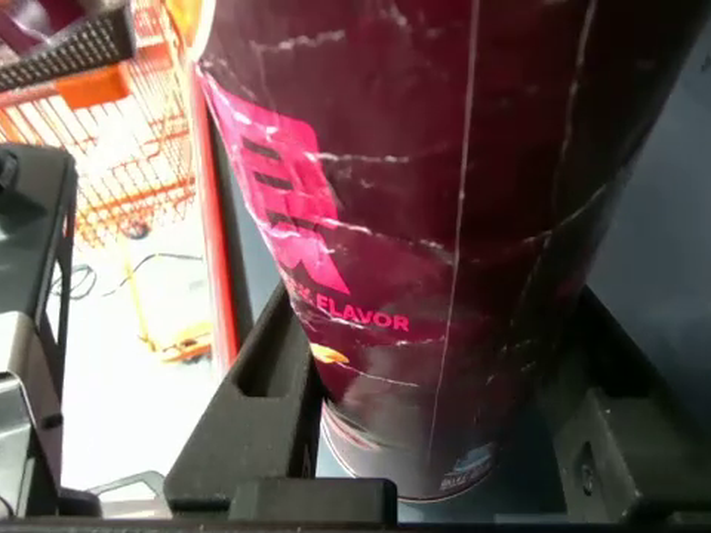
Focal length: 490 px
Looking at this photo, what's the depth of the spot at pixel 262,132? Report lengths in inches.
About 2 inches from the camera.
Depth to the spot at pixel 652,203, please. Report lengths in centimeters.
Maybe 25 centimeters.
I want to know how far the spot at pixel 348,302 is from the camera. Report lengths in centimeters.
I'd estimate 7 centimeters.
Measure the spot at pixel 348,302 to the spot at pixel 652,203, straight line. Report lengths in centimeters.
My estimate is 25 centimeters.
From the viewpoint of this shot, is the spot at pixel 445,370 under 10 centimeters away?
yes
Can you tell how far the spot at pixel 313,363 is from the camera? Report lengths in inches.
About 4 inches from the camera.
